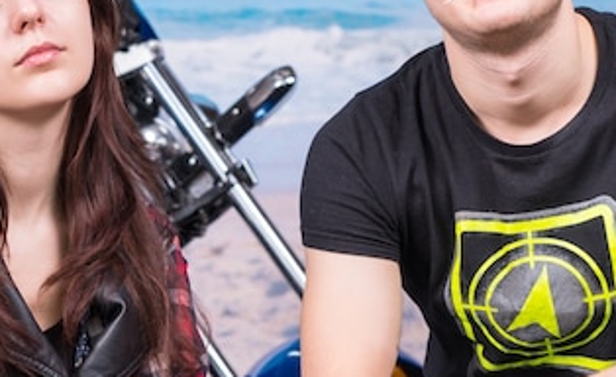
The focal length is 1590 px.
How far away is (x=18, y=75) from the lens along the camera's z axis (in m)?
1.81

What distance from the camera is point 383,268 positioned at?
6.26 feet

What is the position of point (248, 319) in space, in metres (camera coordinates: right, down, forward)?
(-0.16, 0.36, 4.37)

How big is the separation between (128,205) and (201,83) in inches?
270

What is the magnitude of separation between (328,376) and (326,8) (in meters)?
9.01

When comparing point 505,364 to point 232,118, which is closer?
point 505,364

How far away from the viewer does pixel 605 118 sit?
1896mm

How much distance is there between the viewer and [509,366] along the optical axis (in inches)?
76.7

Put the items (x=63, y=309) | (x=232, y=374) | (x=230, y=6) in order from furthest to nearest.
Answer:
(x=230, y=6) → (x=232, y=374) → (x=63, y=309)

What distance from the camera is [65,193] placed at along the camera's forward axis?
195 centimetres

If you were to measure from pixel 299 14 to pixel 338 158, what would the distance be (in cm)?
882

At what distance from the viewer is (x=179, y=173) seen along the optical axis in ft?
7.58

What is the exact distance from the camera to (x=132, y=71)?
2.27 m

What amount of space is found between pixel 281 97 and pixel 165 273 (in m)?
0.46

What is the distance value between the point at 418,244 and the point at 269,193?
12.2ft

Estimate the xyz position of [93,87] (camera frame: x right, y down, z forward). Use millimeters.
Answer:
(-267, -125, 1962)

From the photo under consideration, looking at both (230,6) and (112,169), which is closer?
(112,169)

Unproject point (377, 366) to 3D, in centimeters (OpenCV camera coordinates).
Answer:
(8, 21, 187)

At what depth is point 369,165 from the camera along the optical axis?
6.36ft

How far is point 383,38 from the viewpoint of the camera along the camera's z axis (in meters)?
10.1

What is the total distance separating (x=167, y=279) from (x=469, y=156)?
0.40m

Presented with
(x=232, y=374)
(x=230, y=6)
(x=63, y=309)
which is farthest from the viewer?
(x=230, y=6)

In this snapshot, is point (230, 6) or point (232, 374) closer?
point (232, 374)
